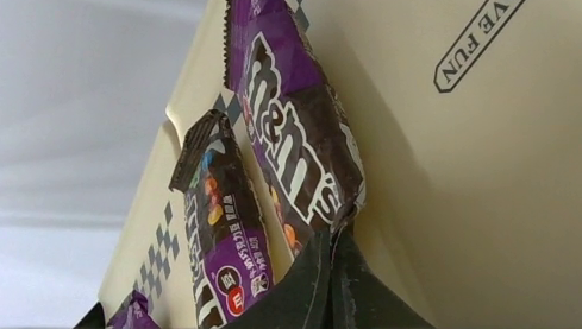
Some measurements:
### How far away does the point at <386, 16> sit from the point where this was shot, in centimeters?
Approximately 15.2 cm.

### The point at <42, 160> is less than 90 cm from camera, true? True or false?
True

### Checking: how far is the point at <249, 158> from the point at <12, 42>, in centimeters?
Looks like 25.6 cm.

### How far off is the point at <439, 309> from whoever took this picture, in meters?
Close to 0.126 m.

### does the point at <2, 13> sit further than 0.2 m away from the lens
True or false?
True

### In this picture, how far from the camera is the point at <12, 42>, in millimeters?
Approximately 387 mm.

